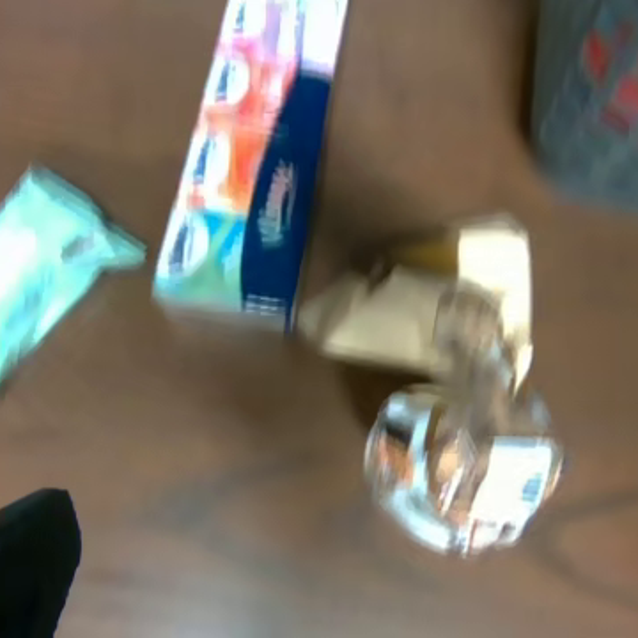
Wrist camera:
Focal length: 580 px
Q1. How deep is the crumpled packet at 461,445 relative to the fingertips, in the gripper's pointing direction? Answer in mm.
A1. 150 mm.

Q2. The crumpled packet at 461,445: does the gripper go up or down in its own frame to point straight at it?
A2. Down.

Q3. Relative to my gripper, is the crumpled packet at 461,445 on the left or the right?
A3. Right.

